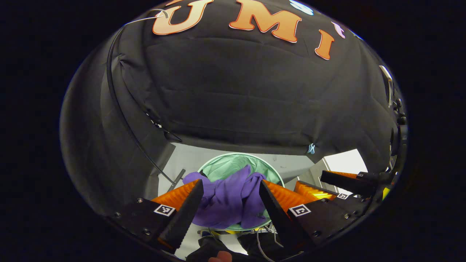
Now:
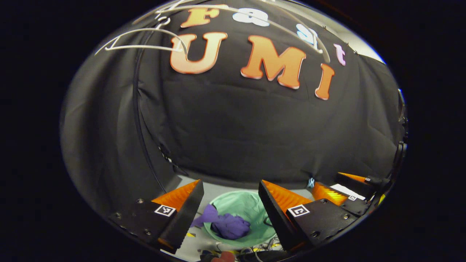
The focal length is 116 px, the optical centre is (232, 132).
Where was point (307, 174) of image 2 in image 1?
[307, 138]
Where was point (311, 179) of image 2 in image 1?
[312, 144]
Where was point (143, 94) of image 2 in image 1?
[126, 64]
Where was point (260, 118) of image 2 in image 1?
[254, 69]
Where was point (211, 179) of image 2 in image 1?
[205, 143]
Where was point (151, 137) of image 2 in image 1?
[139, 105]
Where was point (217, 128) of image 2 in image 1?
[206, 83]
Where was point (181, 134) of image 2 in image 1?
[169, 95]
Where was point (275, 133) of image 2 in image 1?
[272, 87]
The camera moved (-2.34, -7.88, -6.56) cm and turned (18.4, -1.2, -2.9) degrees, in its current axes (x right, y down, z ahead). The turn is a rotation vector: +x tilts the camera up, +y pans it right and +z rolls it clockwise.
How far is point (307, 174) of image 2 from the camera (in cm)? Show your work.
Match in image 1: (307, 138)
Lens distortion: too large to triangulate
Depth ≈ 88.1 cm
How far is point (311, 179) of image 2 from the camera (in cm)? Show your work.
Match in image 1: (312, 144)
Lens distortion: too large to triangulate
Depth ≈ 89.7 cm
